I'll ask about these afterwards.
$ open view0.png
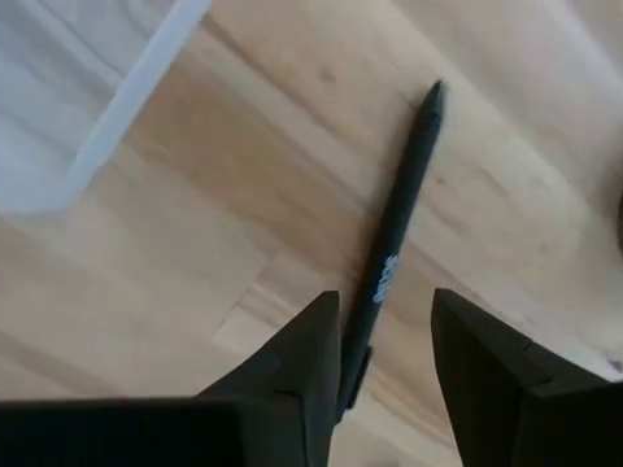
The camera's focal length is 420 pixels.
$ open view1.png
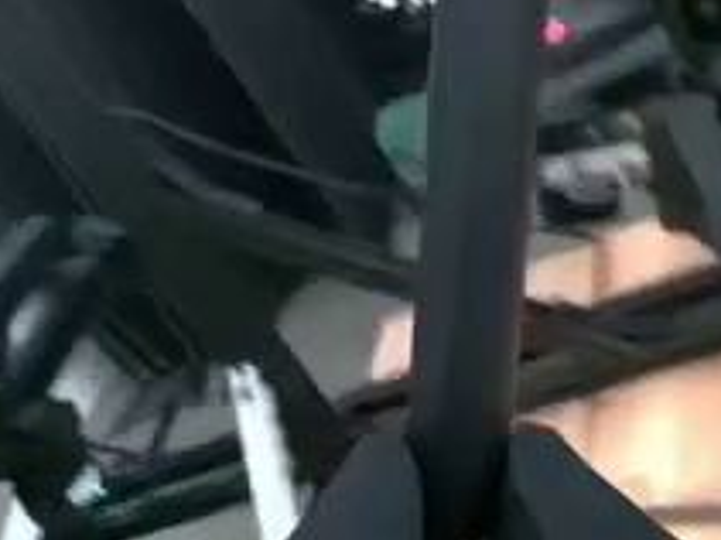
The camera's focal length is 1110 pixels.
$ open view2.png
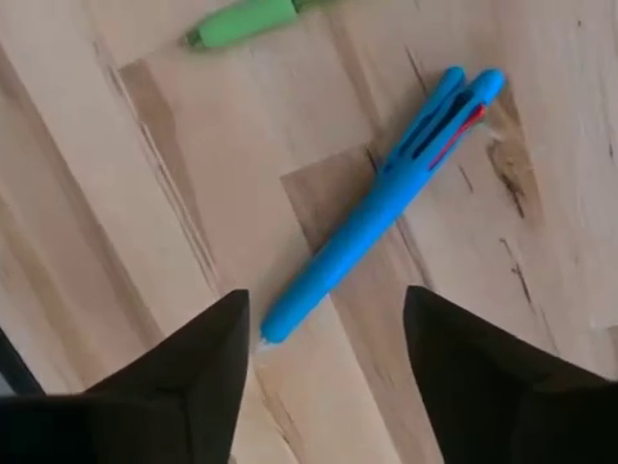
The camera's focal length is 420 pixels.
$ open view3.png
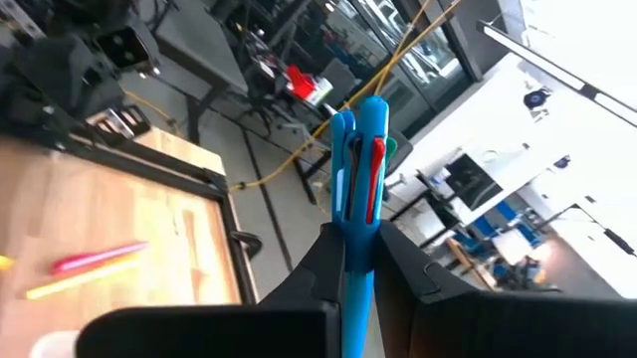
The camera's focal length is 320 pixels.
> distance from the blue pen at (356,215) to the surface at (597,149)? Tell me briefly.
Approximately 4472 mm.
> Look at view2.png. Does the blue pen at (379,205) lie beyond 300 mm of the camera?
no
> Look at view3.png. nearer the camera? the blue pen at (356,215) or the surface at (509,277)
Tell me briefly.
The blue pen at (356,215), by the look of it.
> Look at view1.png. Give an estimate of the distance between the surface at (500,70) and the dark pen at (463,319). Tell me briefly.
~22 mm
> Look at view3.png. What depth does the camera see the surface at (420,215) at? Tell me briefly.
3736 mm.
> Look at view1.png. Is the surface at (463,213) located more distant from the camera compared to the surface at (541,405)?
no
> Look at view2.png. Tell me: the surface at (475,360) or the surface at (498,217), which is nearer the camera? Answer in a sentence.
The surface at (475,360) is in front.
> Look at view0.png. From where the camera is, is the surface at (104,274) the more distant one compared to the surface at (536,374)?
yes
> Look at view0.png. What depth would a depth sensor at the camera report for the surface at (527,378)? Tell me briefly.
58 mm.
